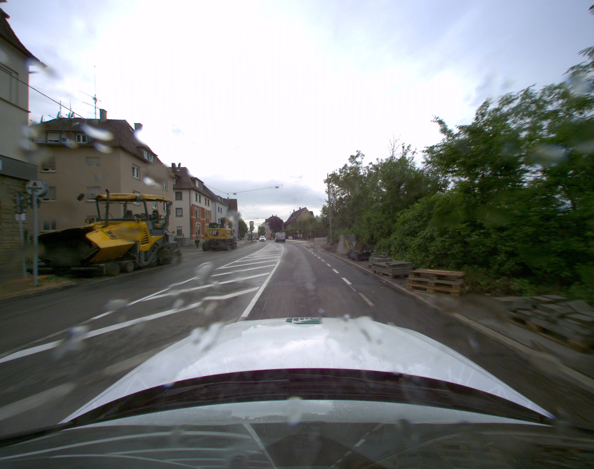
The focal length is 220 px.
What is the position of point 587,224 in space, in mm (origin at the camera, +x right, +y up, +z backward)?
(4628, 139, -3594)

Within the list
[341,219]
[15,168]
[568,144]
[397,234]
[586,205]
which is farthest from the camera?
[341,219]

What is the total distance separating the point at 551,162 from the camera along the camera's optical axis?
15.3 feet

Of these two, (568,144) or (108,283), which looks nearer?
(568,144)

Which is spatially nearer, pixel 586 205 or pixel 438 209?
pixel 586 205

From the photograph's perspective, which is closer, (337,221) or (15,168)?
(15,168)

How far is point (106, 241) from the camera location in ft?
29.2

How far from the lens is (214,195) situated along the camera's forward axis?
56.2 metres

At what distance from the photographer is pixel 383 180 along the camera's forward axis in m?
14.0

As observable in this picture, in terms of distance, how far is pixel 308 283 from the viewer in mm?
6969

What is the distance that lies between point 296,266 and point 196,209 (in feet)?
117

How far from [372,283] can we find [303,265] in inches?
191

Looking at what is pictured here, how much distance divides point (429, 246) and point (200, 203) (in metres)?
42.3

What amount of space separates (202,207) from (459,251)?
43930 mm

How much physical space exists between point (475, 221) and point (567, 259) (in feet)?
5.93

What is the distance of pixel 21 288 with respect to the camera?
640 centimetres

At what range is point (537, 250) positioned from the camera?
4.43 meters

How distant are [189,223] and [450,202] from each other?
39341 mm

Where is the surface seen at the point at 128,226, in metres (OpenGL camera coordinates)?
(-8.21, 0.29, -10.60)

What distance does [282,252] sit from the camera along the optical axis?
64.9 feet

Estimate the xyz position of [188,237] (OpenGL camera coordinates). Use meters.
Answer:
(-19.40, -0.79, -38.14)

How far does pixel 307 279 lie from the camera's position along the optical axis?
7508 mm

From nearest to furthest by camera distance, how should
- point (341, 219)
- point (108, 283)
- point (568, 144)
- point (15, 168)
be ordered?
point (568, 144) < point (108, 283) < point (15, 168) < point (341, 219)
